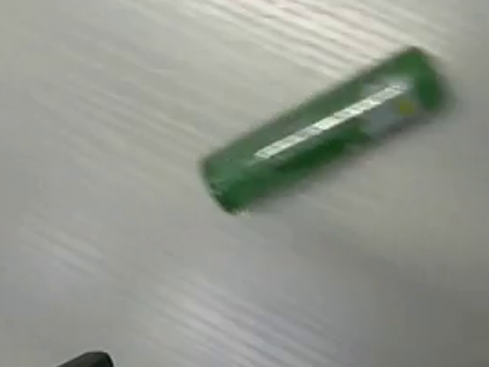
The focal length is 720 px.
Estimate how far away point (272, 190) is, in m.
0.208
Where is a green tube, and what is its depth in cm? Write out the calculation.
Position in the image: (398, 92)
Edges: (210, 189), (437, 71)
Apparent size = sqrt((437 - 210)**2 + (189 - 71)**2) = 256 px
Actual size ~ 7.0 cm
Distance = focal length * actual size / apparent size = 720 * 7.0 / 256 = 19.7 cm
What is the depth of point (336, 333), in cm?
22.1
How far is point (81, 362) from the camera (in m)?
0.136
